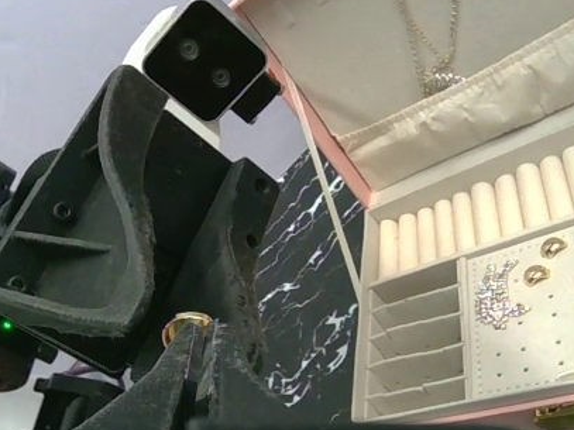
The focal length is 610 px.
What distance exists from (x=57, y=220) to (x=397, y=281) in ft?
0.786

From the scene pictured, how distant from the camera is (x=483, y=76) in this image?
386 millimetres

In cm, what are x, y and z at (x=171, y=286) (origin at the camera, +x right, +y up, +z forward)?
(-4.2, -2.6, 21.4)

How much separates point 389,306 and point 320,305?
16.6 centimetres

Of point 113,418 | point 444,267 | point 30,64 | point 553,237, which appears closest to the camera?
point 113,418

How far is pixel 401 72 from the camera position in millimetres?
402

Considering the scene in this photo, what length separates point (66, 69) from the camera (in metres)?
0.646

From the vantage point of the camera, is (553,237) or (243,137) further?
(243,137)

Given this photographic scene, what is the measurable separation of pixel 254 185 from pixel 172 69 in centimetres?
6.0

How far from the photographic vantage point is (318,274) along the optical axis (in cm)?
57.1

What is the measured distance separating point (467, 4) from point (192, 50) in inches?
7.43

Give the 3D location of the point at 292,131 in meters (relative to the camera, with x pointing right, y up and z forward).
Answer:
(0.005, 0.099, 0.755)

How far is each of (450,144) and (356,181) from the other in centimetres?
7.0

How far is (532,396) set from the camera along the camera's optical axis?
0.929 ft

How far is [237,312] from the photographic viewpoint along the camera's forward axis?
17.2 centimetres

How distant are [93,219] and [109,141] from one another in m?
0.026

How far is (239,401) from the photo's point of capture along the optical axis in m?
0.090

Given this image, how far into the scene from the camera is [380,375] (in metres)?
0.353

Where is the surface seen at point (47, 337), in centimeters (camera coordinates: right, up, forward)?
(-8.2, -4.2, 20.0)

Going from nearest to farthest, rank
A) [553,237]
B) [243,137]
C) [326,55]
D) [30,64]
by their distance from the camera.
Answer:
[553,237] → [326,55] → [30,64] → [243,137]

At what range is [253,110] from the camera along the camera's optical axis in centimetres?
27.6

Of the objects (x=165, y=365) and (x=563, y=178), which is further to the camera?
(x=563, y=178)

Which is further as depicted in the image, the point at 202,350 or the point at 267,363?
the point at 267,363
